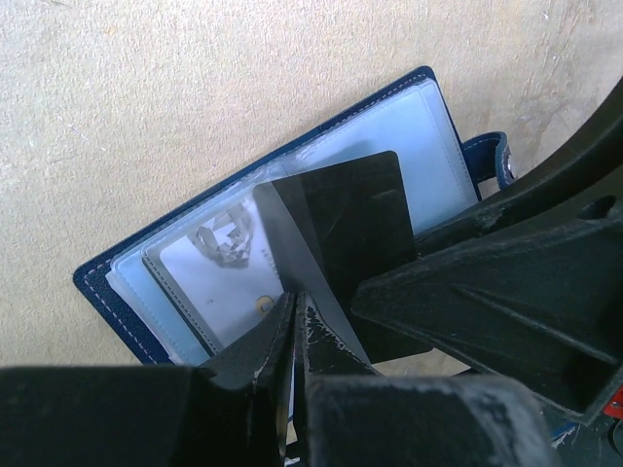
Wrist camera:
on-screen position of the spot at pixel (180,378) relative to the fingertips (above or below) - Below
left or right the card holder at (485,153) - Right
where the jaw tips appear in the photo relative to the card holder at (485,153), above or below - Below
